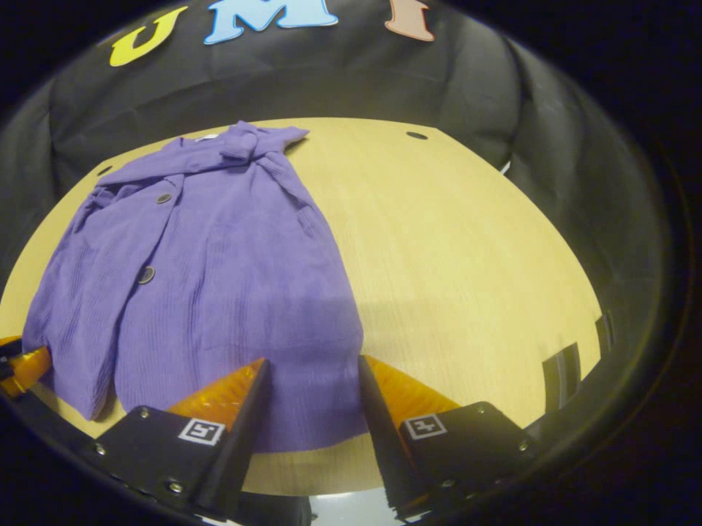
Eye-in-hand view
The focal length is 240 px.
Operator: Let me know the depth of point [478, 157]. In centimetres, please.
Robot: roughly 44.3 centimetres
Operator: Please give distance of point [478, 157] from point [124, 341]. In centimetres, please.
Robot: roughly 67.6 centimetres
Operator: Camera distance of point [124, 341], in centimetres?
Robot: roughly 10.0 centimetres
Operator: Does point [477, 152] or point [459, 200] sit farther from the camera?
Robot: point [477, 152]
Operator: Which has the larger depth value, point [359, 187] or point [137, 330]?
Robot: point [359, 187]
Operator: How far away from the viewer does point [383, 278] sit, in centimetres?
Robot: roughly 18.4 centimetres
